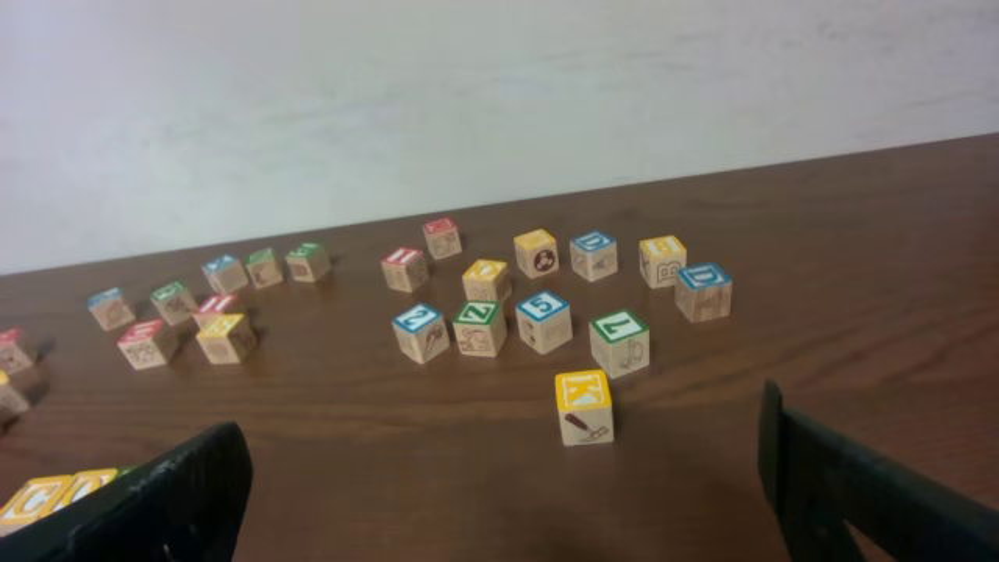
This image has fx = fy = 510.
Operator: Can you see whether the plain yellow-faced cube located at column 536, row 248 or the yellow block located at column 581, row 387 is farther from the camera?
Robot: the plain yellow-faced cube
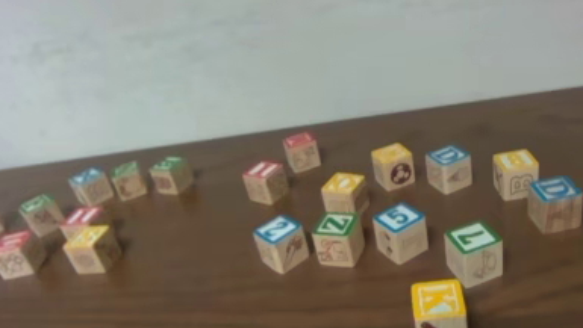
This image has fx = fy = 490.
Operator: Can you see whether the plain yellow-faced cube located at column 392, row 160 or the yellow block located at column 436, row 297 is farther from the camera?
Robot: the plain yellow-faced cube
